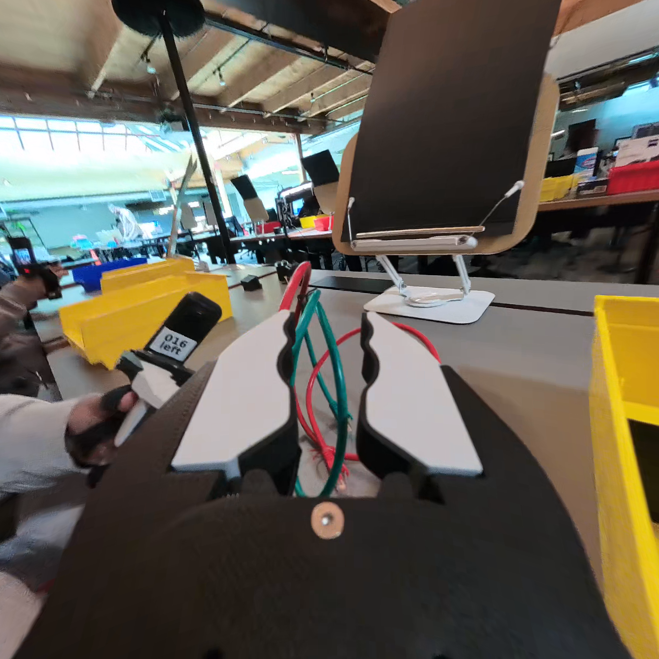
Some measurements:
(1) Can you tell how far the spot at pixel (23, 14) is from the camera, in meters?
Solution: 3.160 meters
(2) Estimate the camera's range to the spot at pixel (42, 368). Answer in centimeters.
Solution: 78.6 centimeters
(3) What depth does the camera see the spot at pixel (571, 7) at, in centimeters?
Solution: 397.9 centimeters
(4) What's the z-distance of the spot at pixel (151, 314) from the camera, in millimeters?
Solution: 527 millimeters
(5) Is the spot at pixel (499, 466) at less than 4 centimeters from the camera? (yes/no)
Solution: no
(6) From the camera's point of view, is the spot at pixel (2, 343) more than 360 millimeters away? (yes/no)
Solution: yes
